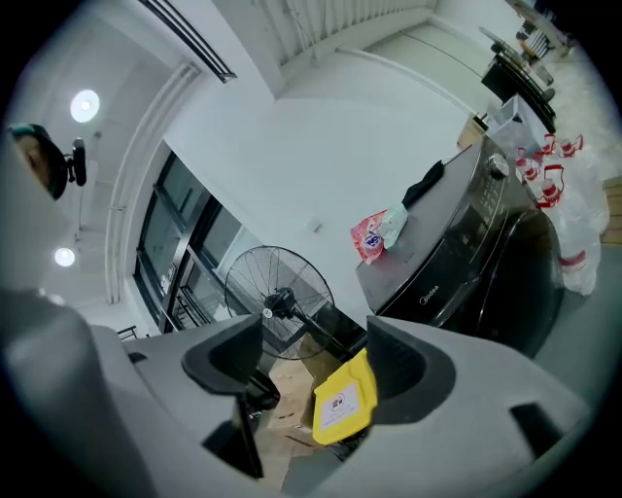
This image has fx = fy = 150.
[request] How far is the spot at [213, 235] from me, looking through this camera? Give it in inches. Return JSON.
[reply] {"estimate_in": 74.7}
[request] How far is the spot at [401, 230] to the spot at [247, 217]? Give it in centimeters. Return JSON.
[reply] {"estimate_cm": 119.7}
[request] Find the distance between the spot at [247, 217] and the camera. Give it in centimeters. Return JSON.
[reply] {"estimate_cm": 123.8}
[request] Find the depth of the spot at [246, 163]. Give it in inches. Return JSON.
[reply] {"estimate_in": 48.4}
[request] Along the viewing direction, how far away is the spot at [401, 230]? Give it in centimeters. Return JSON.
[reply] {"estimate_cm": 48.4}
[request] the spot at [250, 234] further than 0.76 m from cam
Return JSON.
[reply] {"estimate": true}
